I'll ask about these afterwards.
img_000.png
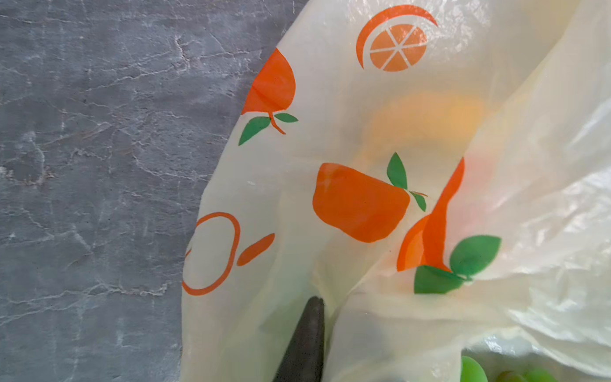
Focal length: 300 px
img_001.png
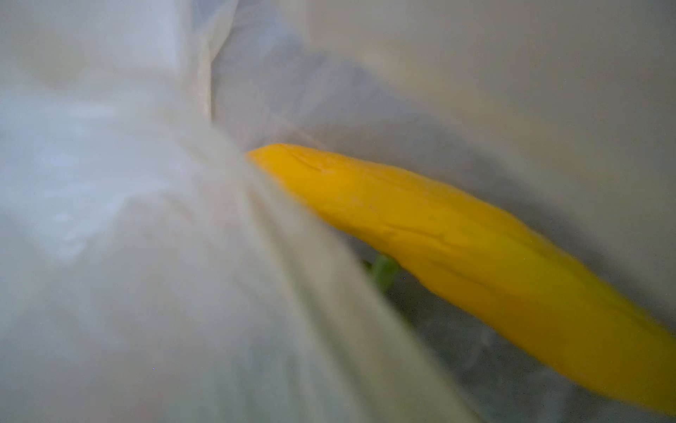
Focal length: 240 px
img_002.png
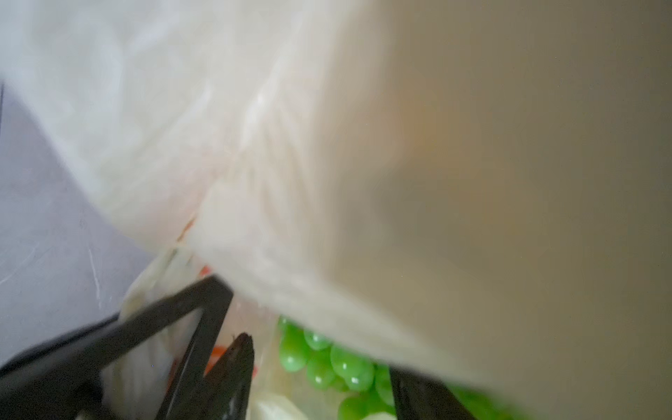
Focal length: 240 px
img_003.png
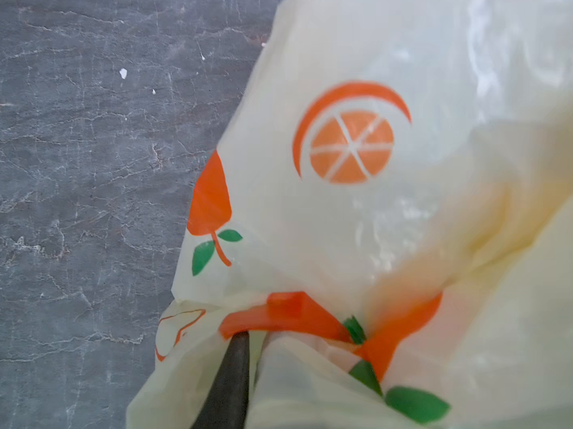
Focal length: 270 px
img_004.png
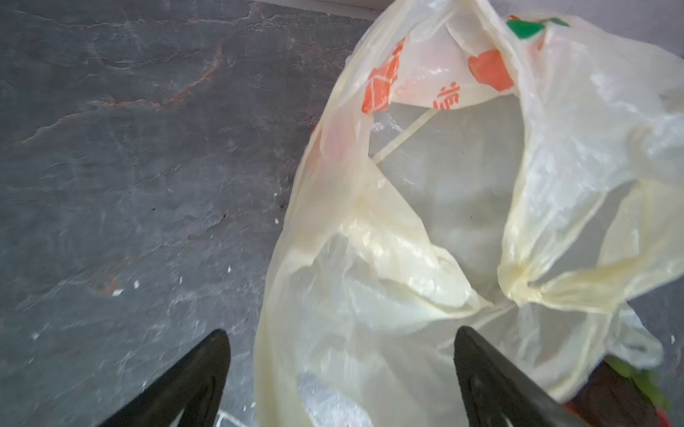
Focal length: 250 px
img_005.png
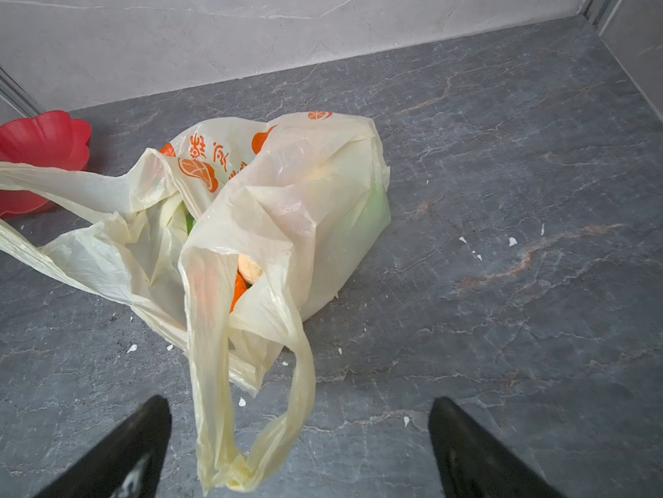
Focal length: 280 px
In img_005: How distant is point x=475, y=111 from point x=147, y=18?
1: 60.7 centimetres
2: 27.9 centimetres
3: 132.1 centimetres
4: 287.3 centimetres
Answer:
1
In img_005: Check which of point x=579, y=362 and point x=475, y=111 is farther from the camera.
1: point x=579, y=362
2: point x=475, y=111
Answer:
2
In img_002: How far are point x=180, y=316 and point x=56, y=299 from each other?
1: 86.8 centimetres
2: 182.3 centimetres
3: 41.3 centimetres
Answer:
3
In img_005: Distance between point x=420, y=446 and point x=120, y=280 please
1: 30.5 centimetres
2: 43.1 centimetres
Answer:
1
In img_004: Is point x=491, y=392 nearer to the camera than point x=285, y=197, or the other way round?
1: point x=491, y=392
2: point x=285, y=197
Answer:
1
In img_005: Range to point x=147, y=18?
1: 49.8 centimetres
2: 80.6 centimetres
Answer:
1
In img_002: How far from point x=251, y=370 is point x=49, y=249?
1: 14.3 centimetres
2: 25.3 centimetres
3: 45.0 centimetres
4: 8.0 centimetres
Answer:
3
